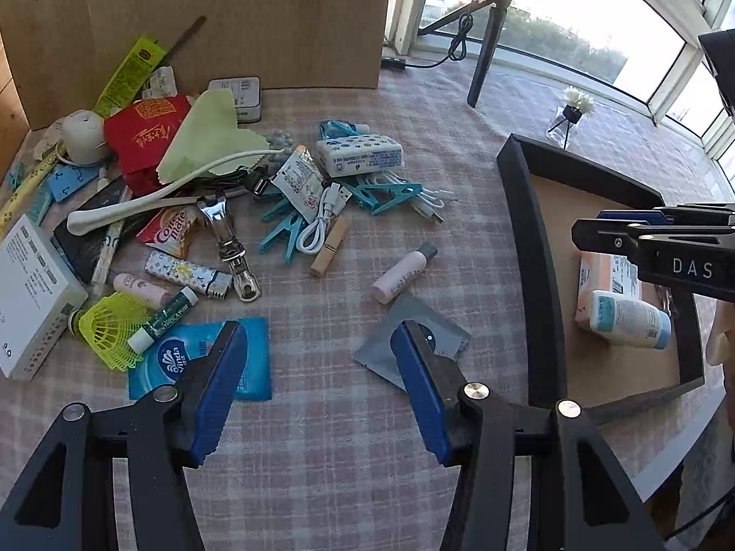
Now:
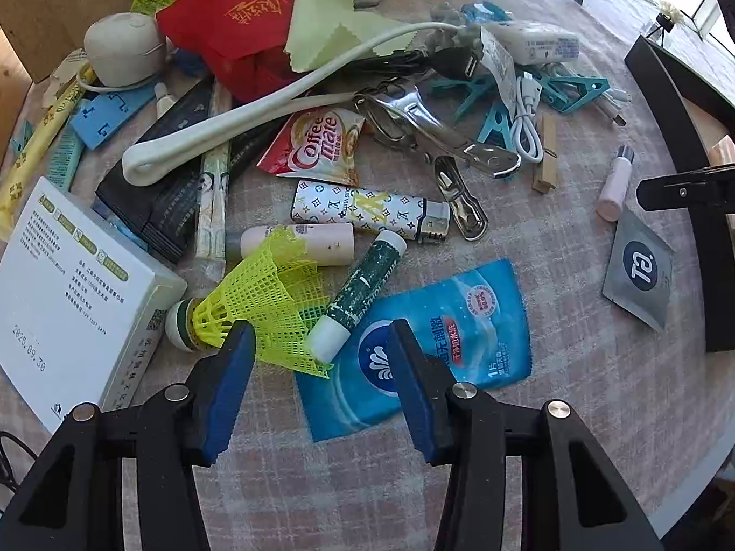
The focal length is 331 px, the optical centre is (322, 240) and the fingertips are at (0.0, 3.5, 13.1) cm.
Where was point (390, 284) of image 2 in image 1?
[187, 317]
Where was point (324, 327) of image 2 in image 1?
[139, 334]
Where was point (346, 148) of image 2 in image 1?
[182, 234]
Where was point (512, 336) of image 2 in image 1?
[253, 368]
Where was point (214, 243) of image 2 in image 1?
[101, 275]
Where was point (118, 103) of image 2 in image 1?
[77, 174]
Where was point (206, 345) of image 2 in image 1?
[82, 336]
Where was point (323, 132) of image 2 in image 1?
[176, 221]
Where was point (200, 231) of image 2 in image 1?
[96, 267]
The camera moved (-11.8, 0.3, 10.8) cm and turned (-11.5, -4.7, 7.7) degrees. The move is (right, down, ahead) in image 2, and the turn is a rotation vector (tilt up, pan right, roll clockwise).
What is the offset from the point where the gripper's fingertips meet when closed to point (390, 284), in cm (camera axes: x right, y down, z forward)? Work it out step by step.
Same point in image 1: (187, 317)
Lens distortion: too large to triangulate
Depth ≈ 16.3 cm
Right of the camera = (x − centre x) × depth / focal length = (390 − 322) × 16.3 / 331 = 3.3 cm
Down from the camera = (y − centre y) × depth / focal length = (284 − 240) × 16.3 / 331 = 2.2 cm
Offset = (right, down, depth) − fingertips = (3.3, 2.2, 16.3) − (0.0, 3.5, 13.1) = (3.3, -1.3, 3.2) cm
Between the fingers? no
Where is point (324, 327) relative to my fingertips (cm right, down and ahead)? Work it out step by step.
Same point in image 1: (139, 334)
Lens distortion: too large to triangulate
Depth ≈ 13.7 cm
Right of the camera = (x − centre x) × depth / focal length = (324 − 322) × 13.7 / 331 = 0.1 cm
Down from the camera = (y − centre y) × depth / focal length = (327 − 240) × 13.7 / 331 = 3.6 cm
Offset = (right, down, depth) − fingertips = (0.1, 3.6, 13.7) − (0.0, 3.5, 13.1) = (0.1, 0.1, 0.6) cm
Between the fingers? maybe
